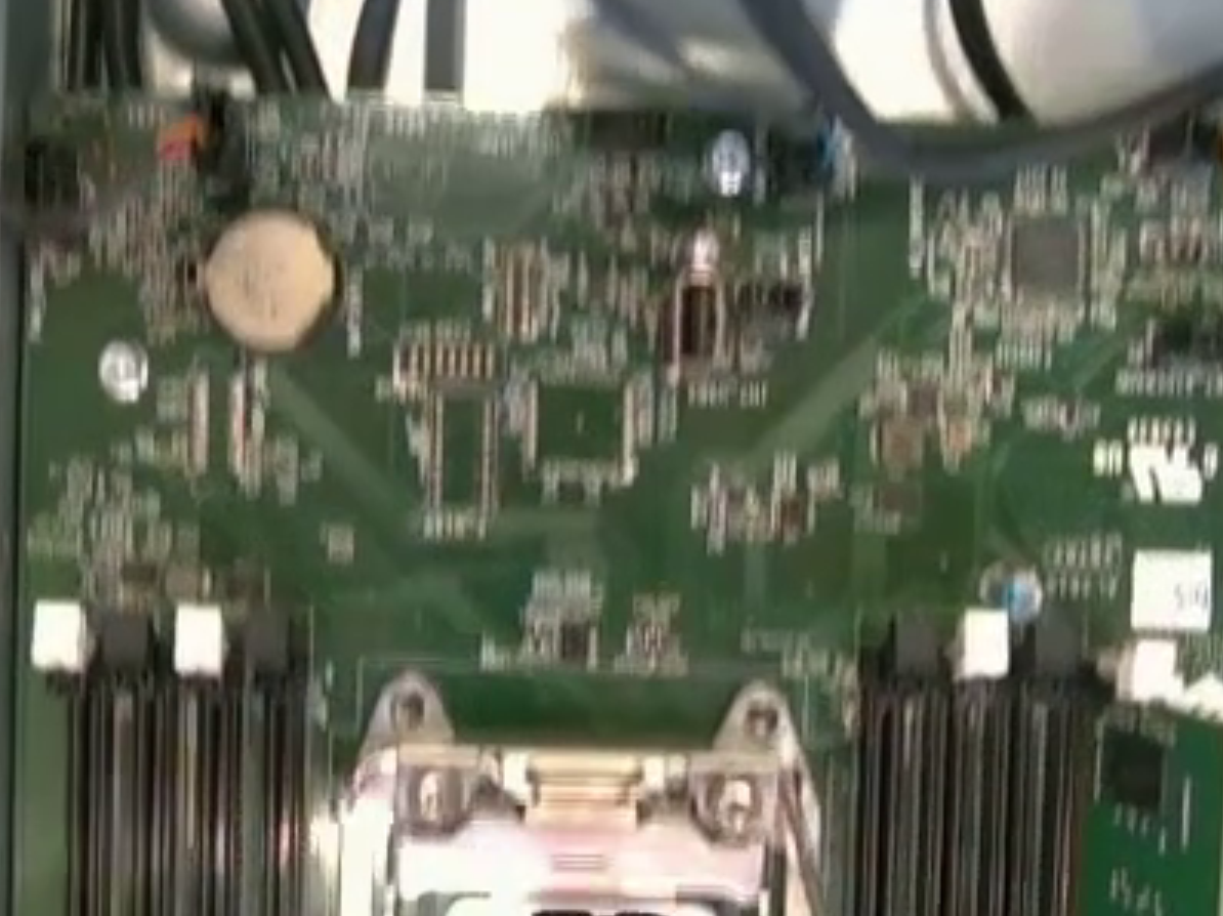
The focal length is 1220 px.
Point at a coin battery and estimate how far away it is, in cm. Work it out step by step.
Position in the image: (268, 278)
Edge pixels: (231, 338), (309, 220)
Size in pixels = sqrt((309 - 231)**2 + (338 - 220)**2) = 141 px
Physical size ~ 2.2 cm
Distance from the camera = focal length * physical size / size in pixels = 1220 * 2.2 / 141 = 19.0 cm
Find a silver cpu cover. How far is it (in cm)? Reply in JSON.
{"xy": [573, 788], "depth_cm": 18.8}
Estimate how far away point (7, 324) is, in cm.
18.9
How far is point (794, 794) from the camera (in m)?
0.191
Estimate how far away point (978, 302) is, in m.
0.194
